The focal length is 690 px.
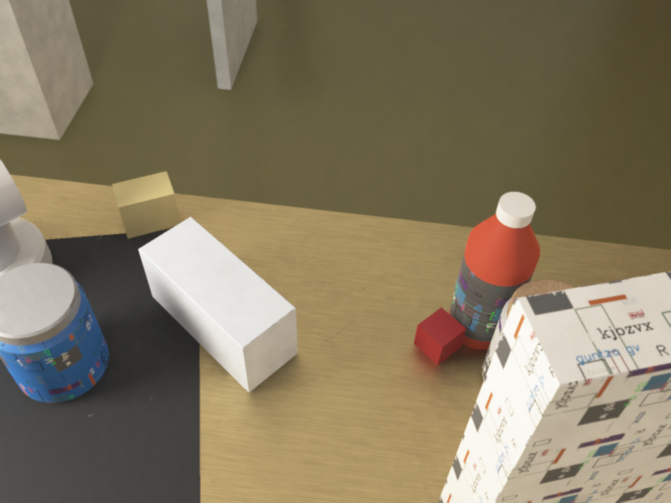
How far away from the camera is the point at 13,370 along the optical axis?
59.7 centimetres

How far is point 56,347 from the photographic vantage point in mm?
578

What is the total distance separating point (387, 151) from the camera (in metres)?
2.114

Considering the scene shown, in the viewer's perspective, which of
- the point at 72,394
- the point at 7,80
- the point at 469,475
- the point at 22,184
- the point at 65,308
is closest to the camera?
the point at 469,475

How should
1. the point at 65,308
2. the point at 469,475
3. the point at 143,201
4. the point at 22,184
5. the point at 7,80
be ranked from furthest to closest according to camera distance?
the point at 7,80 > the point at 22,184 > the point at 143,201 > the point at 65,308 > the point at 469,475

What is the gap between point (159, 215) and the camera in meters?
0.766

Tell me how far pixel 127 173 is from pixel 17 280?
58.64 inches

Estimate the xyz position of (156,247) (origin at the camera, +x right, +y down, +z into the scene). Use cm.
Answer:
(-17.2, -0.4, 66.3)

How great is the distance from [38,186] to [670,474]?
72.0 centimetres

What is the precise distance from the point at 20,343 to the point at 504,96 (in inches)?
79.35

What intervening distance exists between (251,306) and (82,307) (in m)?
0.145

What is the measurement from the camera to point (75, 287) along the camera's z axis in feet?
1.938

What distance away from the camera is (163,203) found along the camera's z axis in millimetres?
754

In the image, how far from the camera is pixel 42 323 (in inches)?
22.26

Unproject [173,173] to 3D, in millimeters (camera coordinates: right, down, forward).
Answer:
(-478, -231, 2029)

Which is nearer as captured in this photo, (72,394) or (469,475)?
(469,475)

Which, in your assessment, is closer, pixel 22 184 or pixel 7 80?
pixel 22 184

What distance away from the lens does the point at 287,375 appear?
0.666m

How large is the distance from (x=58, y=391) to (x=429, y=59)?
6.774 feet

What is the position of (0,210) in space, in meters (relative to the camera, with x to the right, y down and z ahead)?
(-0.311, -0.038, 0.638)

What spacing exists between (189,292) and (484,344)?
0.291 metres

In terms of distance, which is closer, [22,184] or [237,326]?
[237,326]

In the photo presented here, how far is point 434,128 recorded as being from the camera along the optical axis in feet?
7.182
